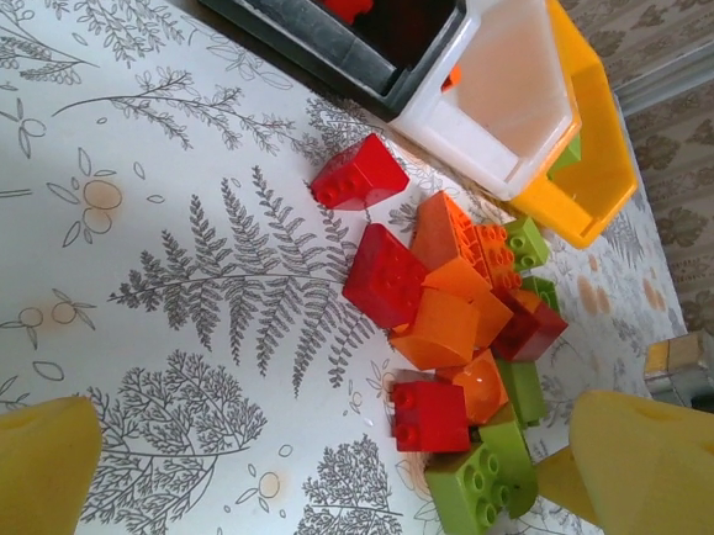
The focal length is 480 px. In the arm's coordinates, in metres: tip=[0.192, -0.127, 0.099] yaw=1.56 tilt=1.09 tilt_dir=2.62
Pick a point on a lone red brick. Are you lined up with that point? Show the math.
Lone red brick: pixel (358, 174)
Where the gripper would land if it went straight down: (146, 435)
Offset right in the picture ~ 0.070 m
Offset up in the picture ~ 0.113 m
Picture right, in the arm's axes = (cos(yaw), sin(yaw)) = (cos(1.56), sin(1.56)) = (0.011, 1.000)
Picture up, in the arm's axes = (-sin(yaw), cos(yaw)) = (-1.000, 0.011)
Move = offset right * picture right + offset up * picture up = 0.070 * (0.011, 1.000) + 0.113 * (-1.000, 0.011) = (-0.112, 0.071) m
Target = tip + move = (0.192, -0.127) + (-0.112, 0.071) = (0.080, -0.056) m
Distance to move = sqrt((-0.112)**2 + 0.071**2) = 0.133 m
Lined up (within 0.02 m)? 0.133 >= 0.02, so no
